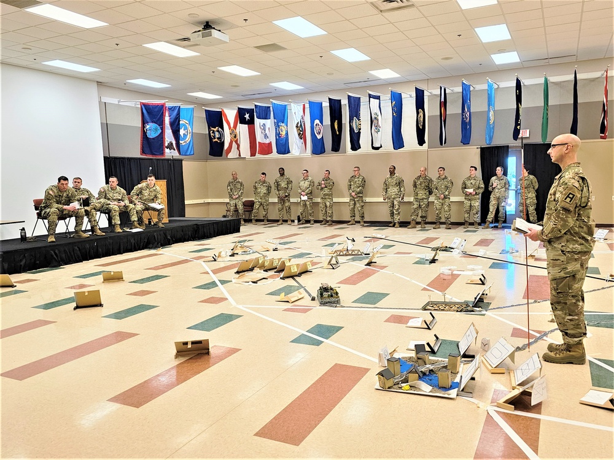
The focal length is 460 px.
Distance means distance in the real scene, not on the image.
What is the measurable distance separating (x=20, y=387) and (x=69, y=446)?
3.94ft

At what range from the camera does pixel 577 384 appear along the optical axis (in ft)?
10.6

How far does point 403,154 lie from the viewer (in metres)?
14.9

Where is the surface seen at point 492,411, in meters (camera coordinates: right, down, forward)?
(1.19, 1.16, 2.92)

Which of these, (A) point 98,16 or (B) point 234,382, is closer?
(B) point 234,382

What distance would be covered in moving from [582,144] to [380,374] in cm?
1237

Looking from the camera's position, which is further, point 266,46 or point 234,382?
point 266,46

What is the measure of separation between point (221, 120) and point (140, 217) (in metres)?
4.53

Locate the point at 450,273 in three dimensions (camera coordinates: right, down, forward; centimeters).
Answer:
(218, 67, 691)

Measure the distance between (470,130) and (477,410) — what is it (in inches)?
440

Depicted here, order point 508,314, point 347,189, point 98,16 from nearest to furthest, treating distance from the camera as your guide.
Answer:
1. point 508,314
2. point 98,16
3. point 347,189

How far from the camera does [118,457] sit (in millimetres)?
2564

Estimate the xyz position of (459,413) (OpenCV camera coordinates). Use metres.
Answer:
(0.98, 1.17, 2.92)

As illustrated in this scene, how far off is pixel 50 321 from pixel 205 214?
13.4 m

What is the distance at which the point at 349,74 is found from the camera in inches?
526

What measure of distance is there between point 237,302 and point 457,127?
1083 centimetres

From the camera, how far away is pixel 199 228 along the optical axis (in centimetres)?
1269

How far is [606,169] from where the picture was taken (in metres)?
12.5

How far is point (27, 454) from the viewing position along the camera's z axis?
2637 millimetres

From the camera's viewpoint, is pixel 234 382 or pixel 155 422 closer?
pixel 155 422

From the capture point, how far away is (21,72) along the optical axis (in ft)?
37.8

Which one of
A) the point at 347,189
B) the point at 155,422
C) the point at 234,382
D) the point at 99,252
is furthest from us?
the point at 347,189

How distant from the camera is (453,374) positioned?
3439 mm
